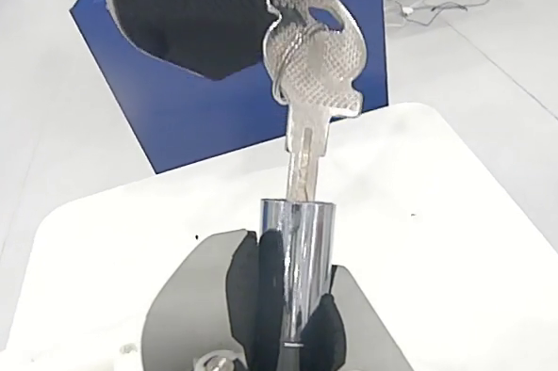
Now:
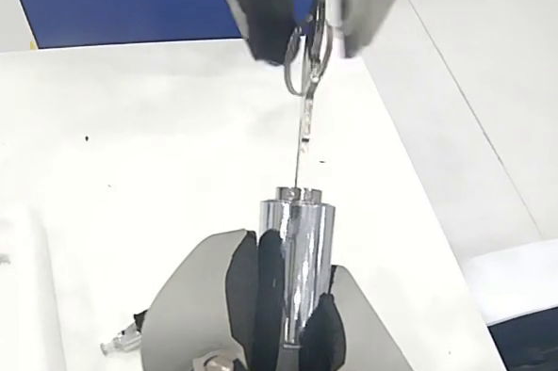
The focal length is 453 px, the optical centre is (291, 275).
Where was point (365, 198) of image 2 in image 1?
[465, 240]
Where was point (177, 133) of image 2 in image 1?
hidden
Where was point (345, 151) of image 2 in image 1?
[436, 200]
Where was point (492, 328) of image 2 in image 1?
out of view
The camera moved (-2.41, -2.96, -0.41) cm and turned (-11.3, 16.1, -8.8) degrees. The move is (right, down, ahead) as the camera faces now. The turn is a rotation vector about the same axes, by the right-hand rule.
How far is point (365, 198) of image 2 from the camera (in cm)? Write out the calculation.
Same point in image 1: (465, 240)
Lens distortion: small
Without the rotation = (465, 240) rotated by (11.3, -16.1, 8.8) degrees = (343, 170)
Parallax in y = 170 - 198 = -28 px
Pixels from centre = 170 - 275 = -105 px
Depth = (focal length * move down - pixels from centre * move ahead) / parallax = (453 * (-2.96) - (-105) * (-0.41)) / (-28) = (-1340.88 - 43.05) / (-28) = -1383.93 / (-28) = 49.4 cm
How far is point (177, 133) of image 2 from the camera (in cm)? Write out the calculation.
Same point in image 1: hidden, so can't triangulate
Depth by eye: about 51.2 cm
